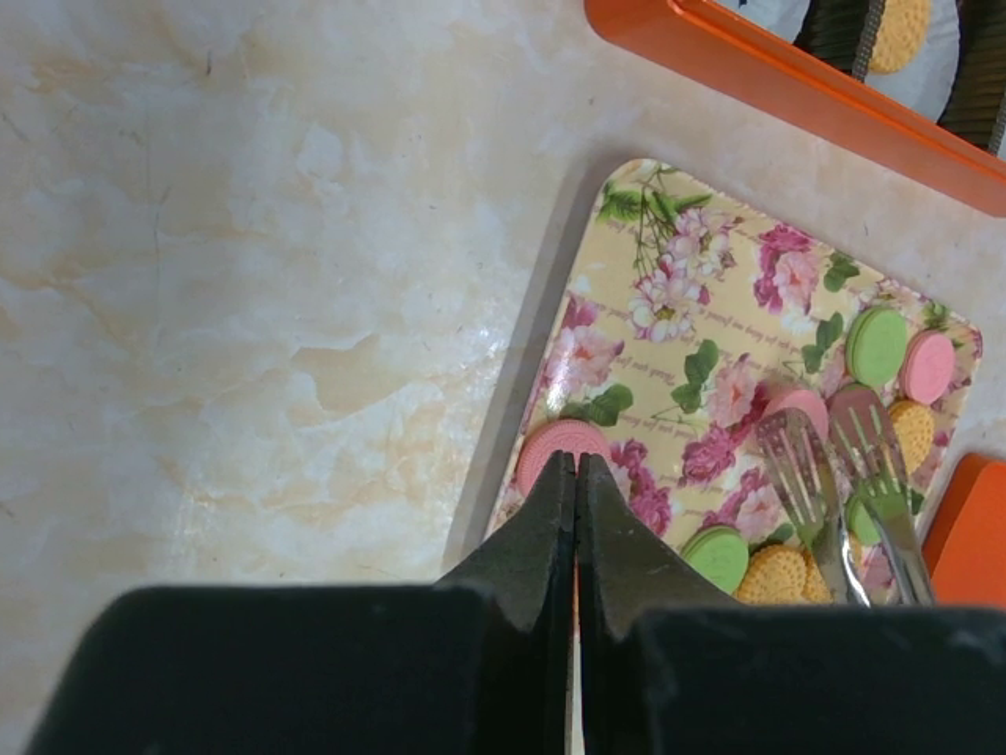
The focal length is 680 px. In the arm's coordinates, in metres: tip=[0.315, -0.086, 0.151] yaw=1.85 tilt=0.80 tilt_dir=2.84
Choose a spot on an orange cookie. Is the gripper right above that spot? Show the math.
Orange cookie: pixel (772, 585)
Spot straight below the gripper: (407, 359)
Error right in the image ≈ 0.195 m
Error up in the image ≈ -0.146 m
Image right, in the arm's axes = (cos(yaw), sin(yaw)) = (cos(1.85), sin(1.85)) = (-0.276, 0.961)
Image up, in the arm's axes = (-sin(yaw), cos(yaw)) = (-0.961, -0.276)
Move = error right × image right + error up × image up = 0.195 × (-0.276, 0.961) + (-0.146) × (-0.961, -0.276) = (0.086, 0.228) m
New position = tip + move = (0.315, -0.086) + (0.086, 0.228) = (0.401, 0.142) m
Length of the move = √(0.086² + 0.228²) = 0.244 m
Lined up (within 0.02 m)? 0.244 ≥ 0.02, so no
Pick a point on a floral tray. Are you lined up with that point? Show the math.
Floral tray: pixel (711, 305)
Spot straight below the gripper: (407, 359)
Error right in the image ≈ 0.145 m
Error up in the image ≈ 0.013 m
Image right, in the arm's axes = (cos(yaw), sin(yaw)) = (cos(1.85), sin(1.85)) = (-0.276, 0.961)
Image up, in the arm's axes = (-sin(yaw), cos(yaw)) = (-0.961, -0.276)
Move = error right × image right + error up × image up = 0.145 × (-0.276, 0.961) + 0.013 × (-0.961, -0.276) = (-0.053, 0.136) m
New position = tip + move = (0.315, -0.086) + (-0.053, 0.136) = (0.262, 0.050) m
Length of the move = √((-0.053)² + 0.136²) = 0.146 m
Lined up (within 0.02 m)? 0.146 ≥ 0.02, so no
